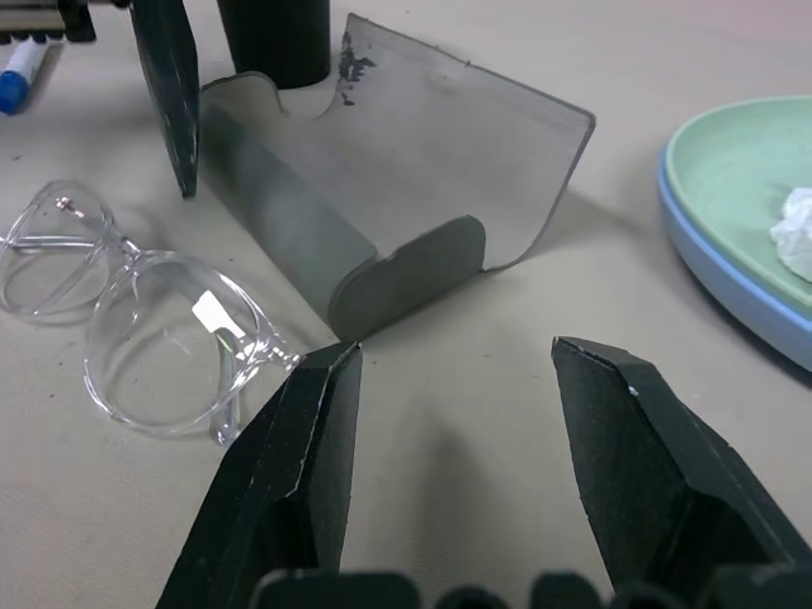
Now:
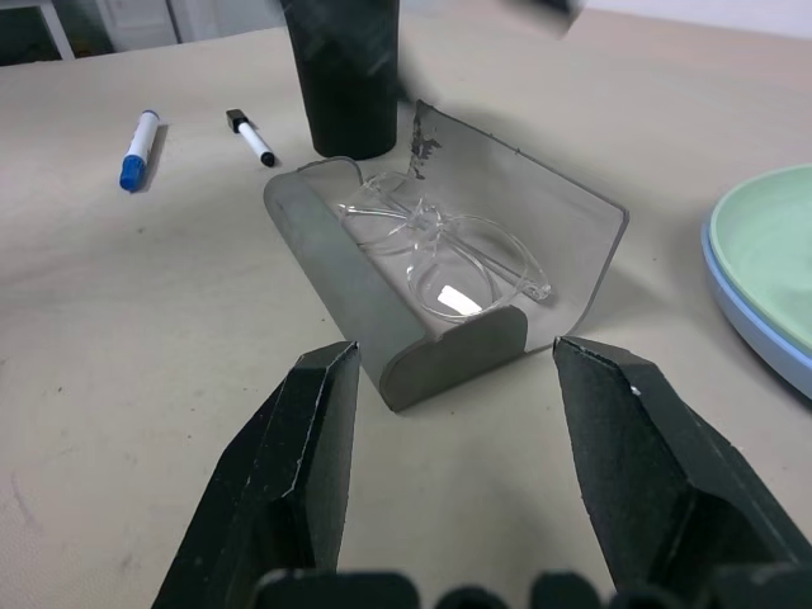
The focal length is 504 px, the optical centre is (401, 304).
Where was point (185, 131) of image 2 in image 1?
[83, 50]
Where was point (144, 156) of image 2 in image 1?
[26, 74]
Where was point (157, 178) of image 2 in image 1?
[46, 99]
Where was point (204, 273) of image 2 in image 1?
[95, 203]
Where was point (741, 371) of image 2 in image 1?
[697, 302]
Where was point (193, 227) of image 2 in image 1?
[85, 154]
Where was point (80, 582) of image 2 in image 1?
out of view
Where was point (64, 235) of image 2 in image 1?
out of view
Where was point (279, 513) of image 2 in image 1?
on the gripper
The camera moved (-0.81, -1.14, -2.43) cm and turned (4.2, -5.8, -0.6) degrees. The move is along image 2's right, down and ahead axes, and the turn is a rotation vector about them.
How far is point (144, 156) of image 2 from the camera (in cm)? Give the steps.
Same point in image 1: (26, 74)
Lens distortion: small
Without the rotation = (26, 74) rotated by (-4.2, 5.8, 0.6) degrees = (111, 127)
Shift in x = 111 − 144 = -33 px
Pixels from centre = 111 − 401 = -290 px
Depth = (focal length × move right − pixels from centre × move ahead) / shift = (504 × (-0.81) − (-290) × (-2.43)) / (-33) = (-408.24 − 704.7) / (-33) = -1112.94 / (-33) = 33.7 cm
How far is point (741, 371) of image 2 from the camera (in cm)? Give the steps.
Same point in image 1: (697, 302)
Lens distortion: small
Without the rotation = (697, 302) rotated by (-4.2, 5.8, 0.6) degrees = (771, 344)
Shift in x = 771 − 741 = 30 px
Pixels from centre = 771 − 401 = 370 px
Depth = (focal length × move right − pixels from centre × move ahead) / shift = (504 × (-0.81) − 370 × (-2.43)) / 30 = (-408.24 − (-899.1)) / 30 = 490.86 / 30 = 16.4 cm
